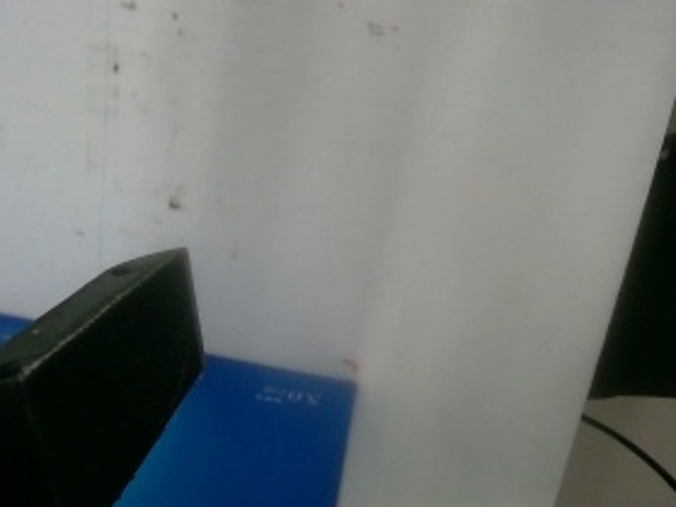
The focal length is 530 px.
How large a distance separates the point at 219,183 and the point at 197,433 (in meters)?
0.130

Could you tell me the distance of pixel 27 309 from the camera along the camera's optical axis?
1.090 feet

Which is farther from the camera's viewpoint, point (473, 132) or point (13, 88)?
point (13, 88)

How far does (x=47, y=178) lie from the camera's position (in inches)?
12.24

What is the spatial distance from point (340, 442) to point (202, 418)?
0.068 meters

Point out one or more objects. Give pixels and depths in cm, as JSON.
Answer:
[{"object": "blue carton", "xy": [231, 457], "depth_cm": 24.2}]

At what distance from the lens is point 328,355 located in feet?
1.038

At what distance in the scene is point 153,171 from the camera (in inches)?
11.90

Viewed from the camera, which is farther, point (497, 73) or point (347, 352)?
point (347, 352)

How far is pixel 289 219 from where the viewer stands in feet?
0.983

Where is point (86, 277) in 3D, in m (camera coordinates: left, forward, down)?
(0.143, 0.323, 0.014)

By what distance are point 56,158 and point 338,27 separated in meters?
0.169

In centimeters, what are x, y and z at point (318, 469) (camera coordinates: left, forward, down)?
(0.8, 24.0, 9.7)

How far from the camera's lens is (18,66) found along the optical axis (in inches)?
11.71

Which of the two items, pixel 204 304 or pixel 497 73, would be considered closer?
pixel 497 73

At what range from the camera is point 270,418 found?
0.271 meters

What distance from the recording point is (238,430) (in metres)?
0.261

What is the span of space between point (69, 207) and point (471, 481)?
28.9 centimetres
